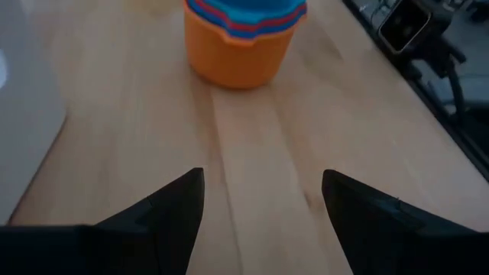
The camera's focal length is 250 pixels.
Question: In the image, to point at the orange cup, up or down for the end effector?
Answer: up

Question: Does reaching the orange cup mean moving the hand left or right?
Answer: left

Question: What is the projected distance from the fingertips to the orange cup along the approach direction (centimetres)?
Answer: 7.8

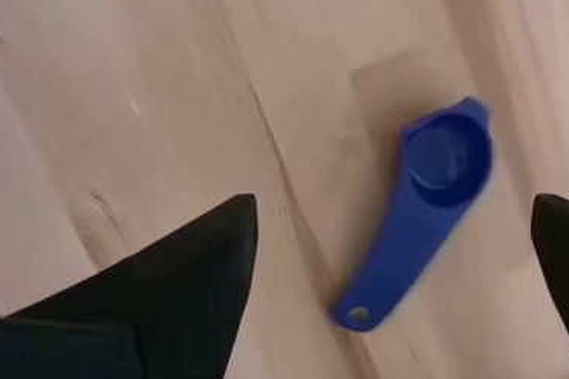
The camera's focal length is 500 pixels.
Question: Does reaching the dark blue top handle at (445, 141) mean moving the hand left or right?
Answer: right

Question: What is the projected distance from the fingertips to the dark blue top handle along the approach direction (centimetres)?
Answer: 15.0

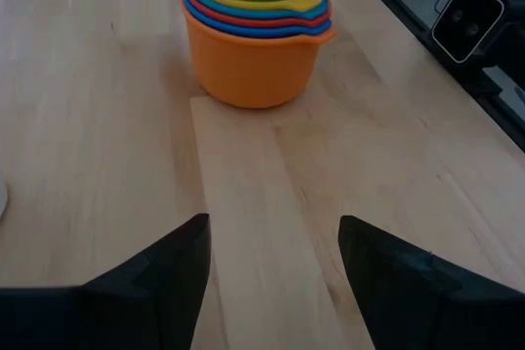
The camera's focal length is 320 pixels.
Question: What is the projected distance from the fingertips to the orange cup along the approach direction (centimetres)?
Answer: 8.0

